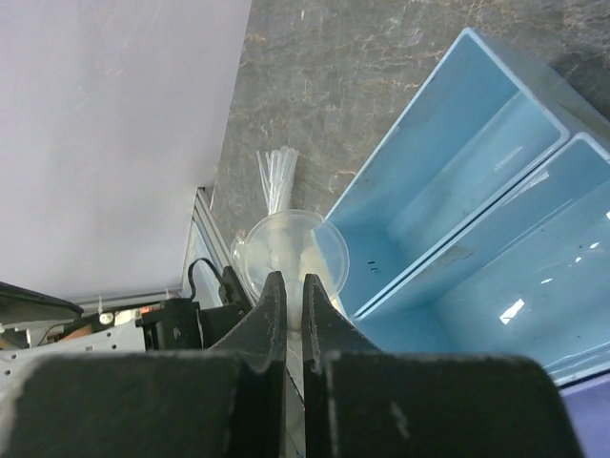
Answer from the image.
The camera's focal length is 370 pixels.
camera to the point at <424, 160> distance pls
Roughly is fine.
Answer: about 25 centimeters
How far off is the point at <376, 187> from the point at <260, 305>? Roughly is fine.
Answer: about 17 centimeters
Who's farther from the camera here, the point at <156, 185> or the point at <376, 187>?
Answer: the point at <156, 185>
